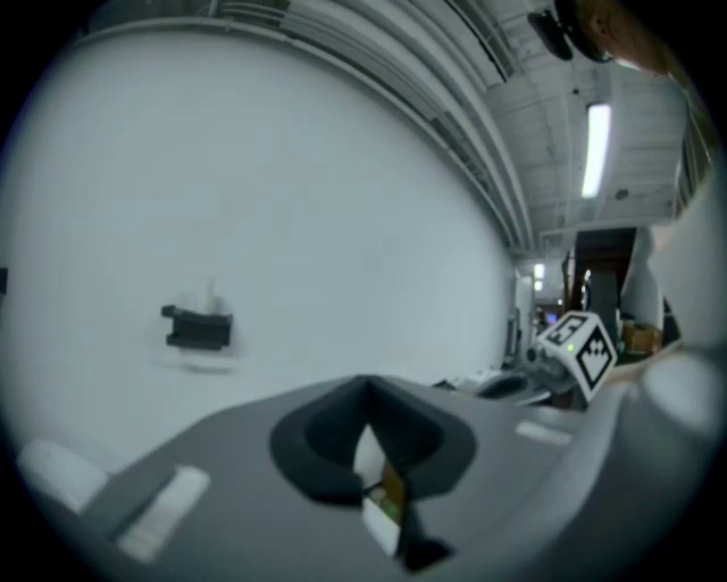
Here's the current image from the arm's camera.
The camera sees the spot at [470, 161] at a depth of 128 centimeters.
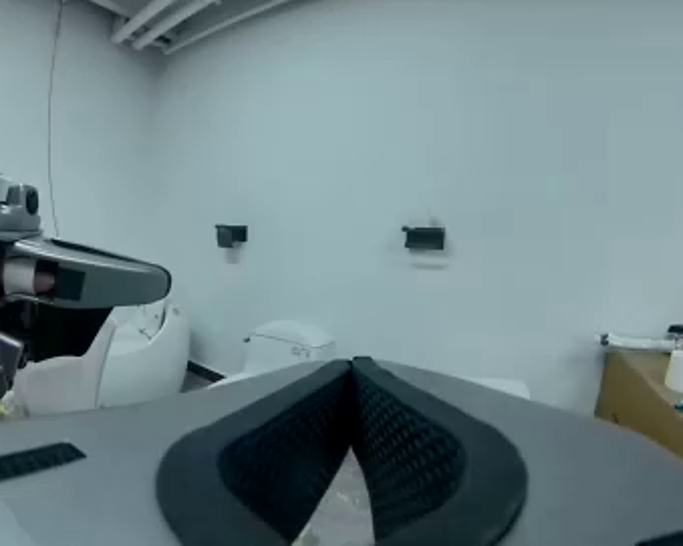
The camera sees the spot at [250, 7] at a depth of 151 centimeters.
